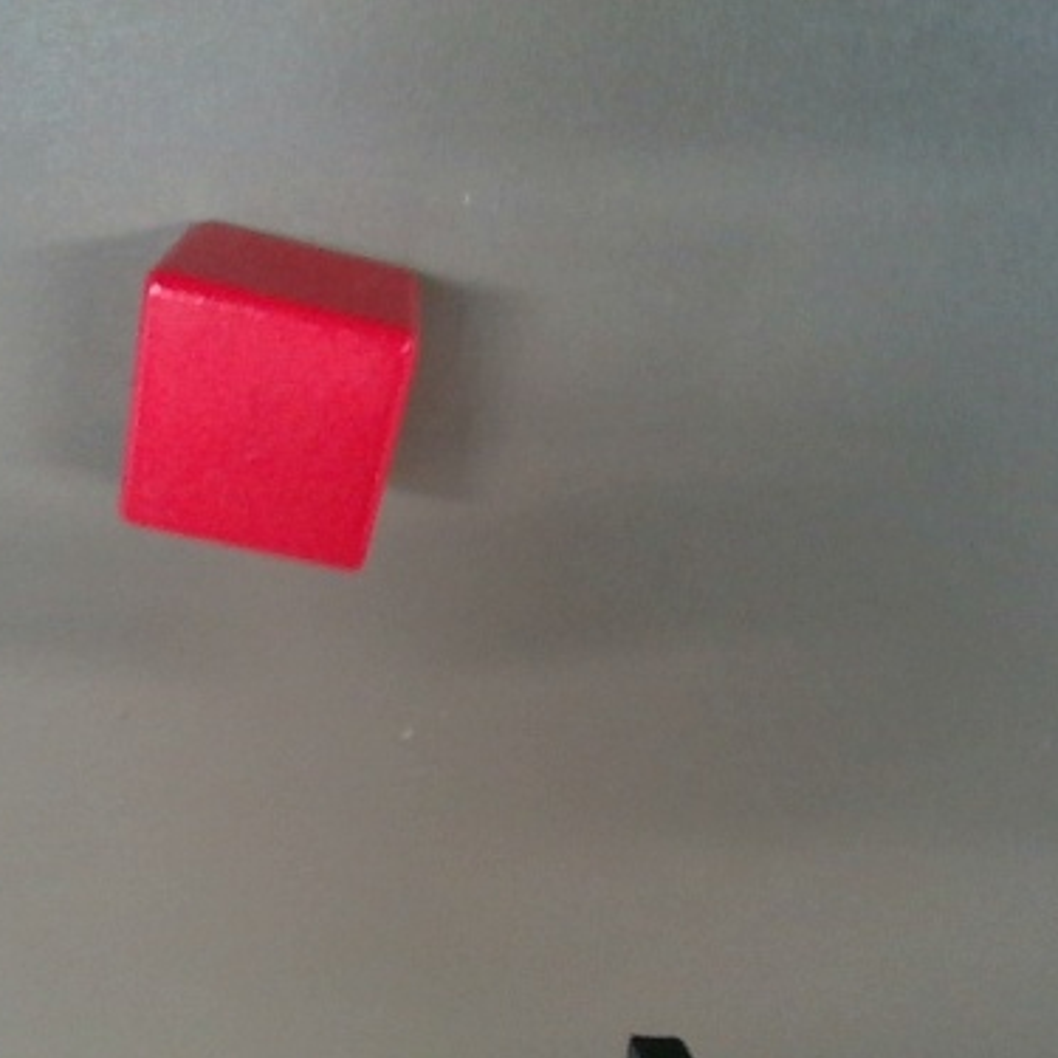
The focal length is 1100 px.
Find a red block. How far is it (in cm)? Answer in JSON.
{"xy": [280, 342], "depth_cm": 20.4}
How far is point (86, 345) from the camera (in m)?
0.251
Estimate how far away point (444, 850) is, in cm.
33.2
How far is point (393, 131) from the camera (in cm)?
22.5
